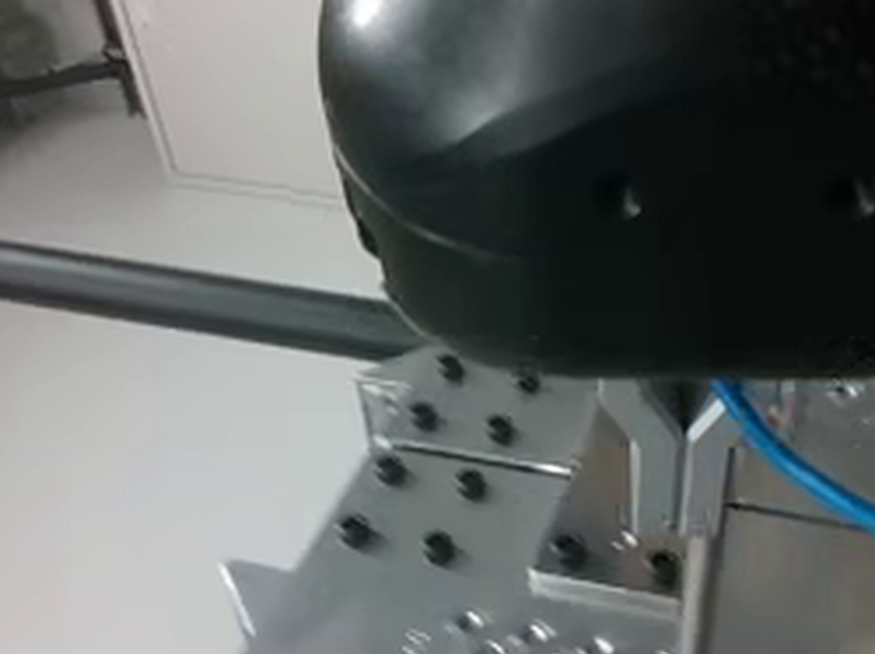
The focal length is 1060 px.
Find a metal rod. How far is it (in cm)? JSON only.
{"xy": [260, 313], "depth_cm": 49.8}
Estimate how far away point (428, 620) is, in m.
0.329
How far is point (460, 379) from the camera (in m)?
0.414
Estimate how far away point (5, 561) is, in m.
1.263
